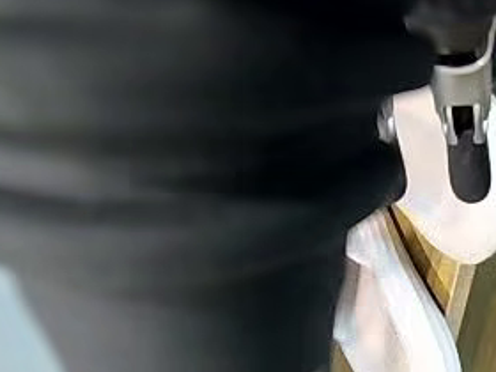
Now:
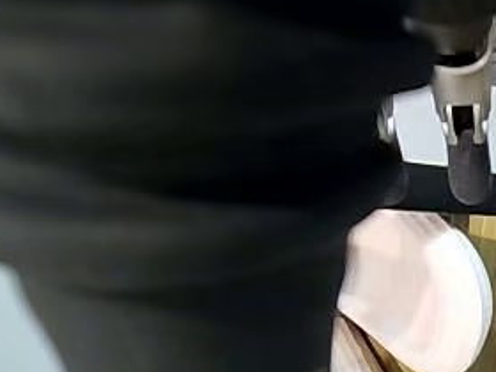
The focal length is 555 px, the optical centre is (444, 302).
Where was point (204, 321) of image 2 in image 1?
on the gripper
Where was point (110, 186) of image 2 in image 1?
on the gripper
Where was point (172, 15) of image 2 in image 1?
on the gripper
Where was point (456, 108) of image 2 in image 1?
on the gripper
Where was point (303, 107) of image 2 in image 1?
on the gripper
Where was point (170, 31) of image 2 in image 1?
on the gripper
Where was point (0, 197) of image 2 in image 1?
on the gripper
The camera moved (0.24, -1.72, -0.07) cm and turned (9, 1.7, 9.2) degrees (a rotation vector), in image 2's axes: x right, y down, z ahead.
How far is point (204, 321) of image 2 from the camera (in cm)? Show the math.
Match in image 1: it moves with the camera, so can't triangulate
Estimated depth ≈ 5.1 cm
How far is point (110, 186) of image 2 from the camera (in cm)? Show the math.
Match in image 1: it moves with the camera, so can't triangulate
Estimated depth ≈ 4.4 cm
